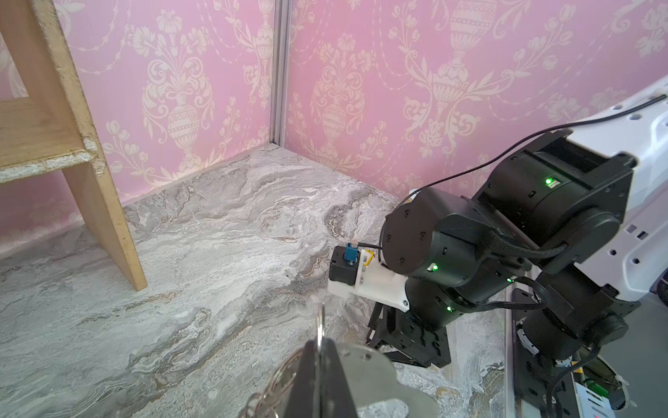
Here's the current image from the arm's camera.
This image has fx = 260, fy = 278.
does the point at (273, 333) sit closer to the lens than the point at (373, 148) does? Yes.
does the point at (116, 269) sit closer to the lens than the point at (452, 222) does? No.
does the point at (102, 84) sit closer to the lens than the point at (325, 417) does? No.
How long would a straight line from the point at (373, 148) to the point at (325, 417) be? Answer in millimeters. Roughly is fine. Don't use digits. Seven hundred fifty millimetres.
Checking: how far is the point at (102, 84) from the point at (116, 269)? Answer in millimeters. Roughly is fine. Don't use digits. Three hundred one millimetres.
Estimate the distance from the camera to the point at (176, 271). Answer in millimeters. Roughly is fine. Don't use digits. Four hundred eighteen millimetres.
